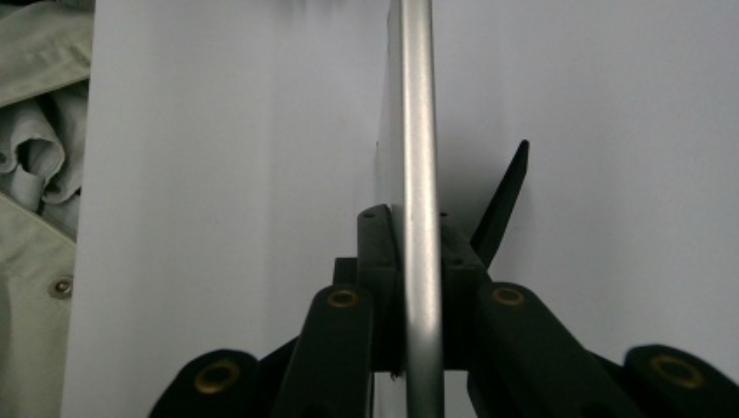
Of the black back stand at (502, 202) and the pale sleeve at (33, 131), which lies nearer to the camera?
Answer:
The nearer one is the black back stand.
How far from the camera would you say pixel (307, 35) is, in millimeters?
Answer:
Roughly 238 millimeters.
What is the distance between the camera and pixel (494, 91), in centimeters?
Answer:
Roughly 22.8 centimeters from the viewpoint.
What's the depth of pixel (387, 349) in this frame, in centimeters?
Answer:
Roughly 7.9 centimeters.
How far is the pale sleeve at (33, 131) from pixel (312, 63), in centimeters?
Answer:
Somewhere around 26.5 centimeters.
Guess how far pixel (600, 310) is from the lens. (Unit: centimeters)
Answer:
21.1 centimeters or so.
